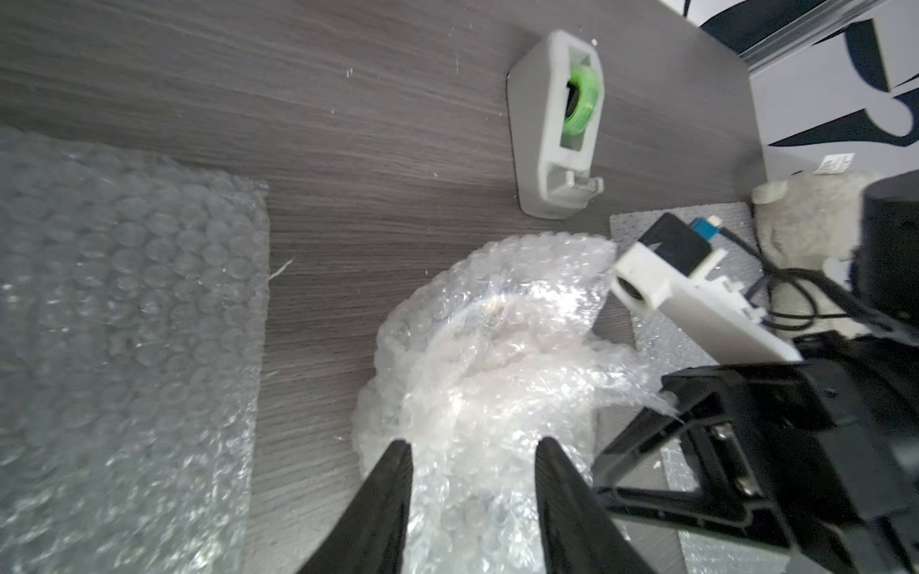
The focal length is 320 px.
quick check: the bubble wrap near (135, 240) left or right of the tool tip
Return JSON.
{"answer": "left"}
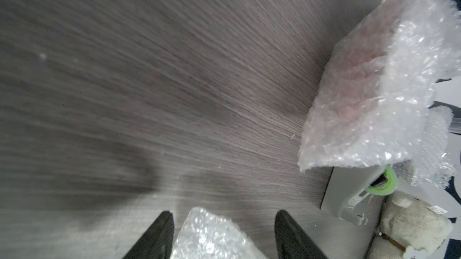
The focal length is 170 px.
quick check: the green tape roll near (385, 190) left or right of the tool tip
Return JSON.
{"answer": "right"}
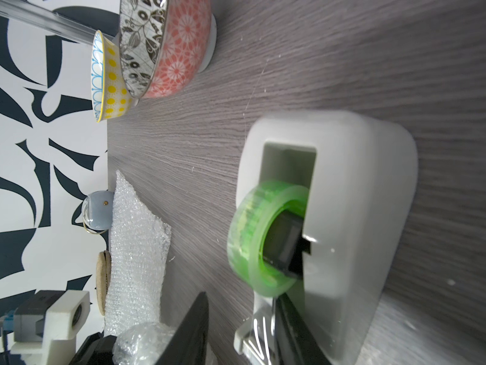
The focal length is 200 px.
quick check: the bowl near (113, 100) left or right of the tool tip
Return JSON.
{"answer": "left"}
